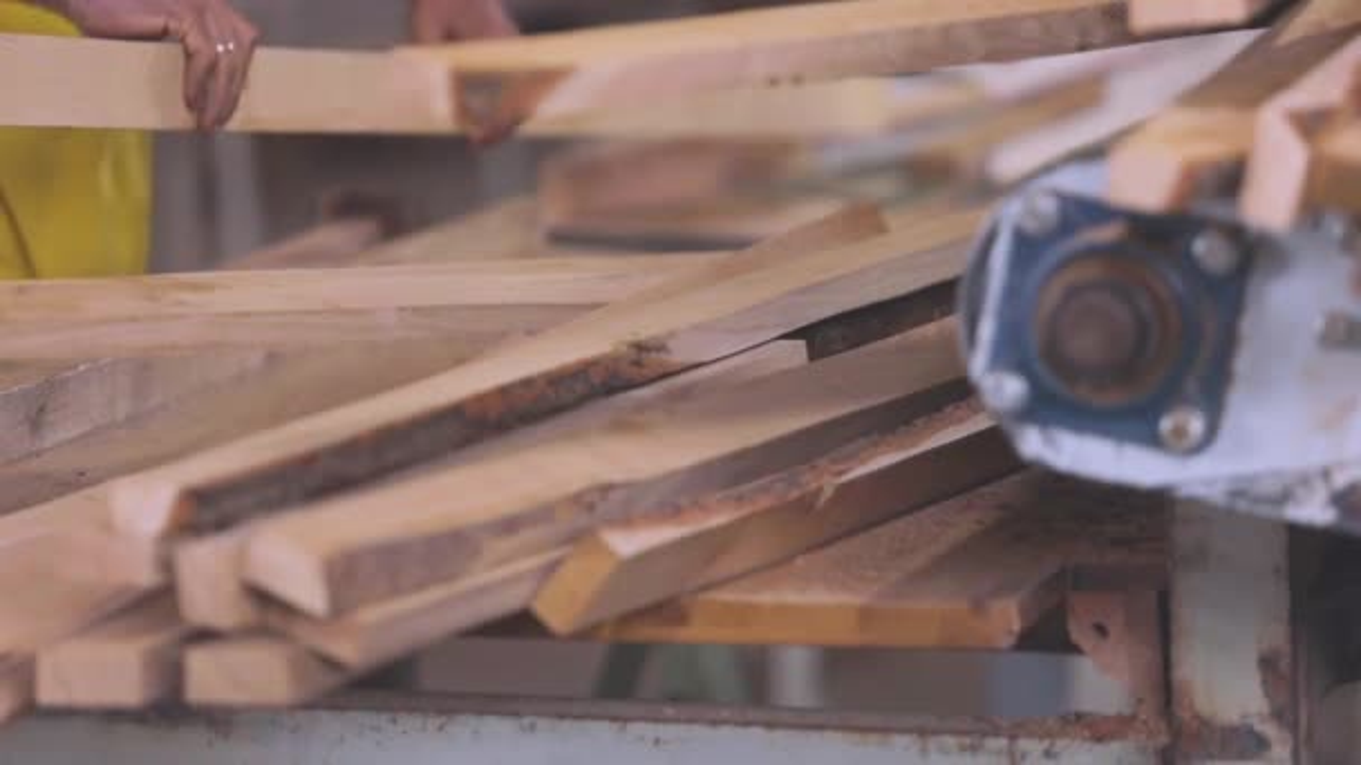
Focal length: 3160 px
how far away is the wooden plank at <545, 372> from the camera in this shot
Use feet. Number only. 5.7
